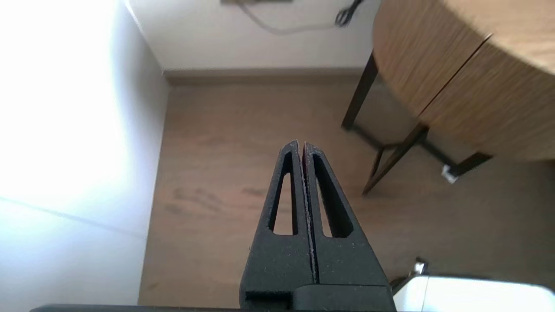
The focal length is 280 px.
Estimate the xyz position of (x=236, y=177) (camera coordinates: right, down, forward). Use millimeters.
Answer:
(-127, 53, 868)

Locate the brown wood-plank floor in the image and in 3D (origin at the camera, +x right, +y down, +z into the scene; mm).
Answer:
(216, 182), at (-187, 70, 862)

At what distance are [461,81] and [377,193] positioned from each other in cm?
55.3

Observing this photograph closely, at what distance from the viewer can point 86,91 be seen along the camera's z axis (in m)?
0.544

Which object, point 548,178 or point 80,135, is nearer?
point 80,135

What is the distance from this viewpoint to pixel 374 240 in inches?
31.46

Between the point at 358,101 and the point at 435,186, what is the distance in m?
0.360

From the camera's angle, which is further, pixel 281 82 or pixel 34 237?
pixel 281 82

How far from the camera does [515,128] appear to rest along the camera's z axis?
13.49 inches

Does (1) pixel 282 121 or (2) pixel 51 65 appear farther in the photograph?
(1) pixel 282 121

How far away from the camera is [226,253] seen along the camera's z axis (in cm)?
78.6

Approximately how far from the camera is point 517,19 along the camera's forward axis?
306 millimetres

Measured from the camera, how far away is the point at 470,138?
15.47 inches

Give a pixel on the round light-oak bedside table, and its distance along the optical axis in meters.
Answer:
(455, 86), 0.350 meters

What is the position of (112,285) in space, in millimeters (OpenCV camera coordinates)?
(-374, 285, 634)

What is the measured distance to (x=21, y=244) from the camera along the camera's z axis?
408 mm

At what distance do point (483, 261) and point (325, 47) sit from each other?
75.6 centimetres

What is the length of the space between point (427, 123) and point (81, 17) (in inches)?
25.58

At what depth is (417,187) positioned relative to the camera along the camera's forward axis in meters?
0.854
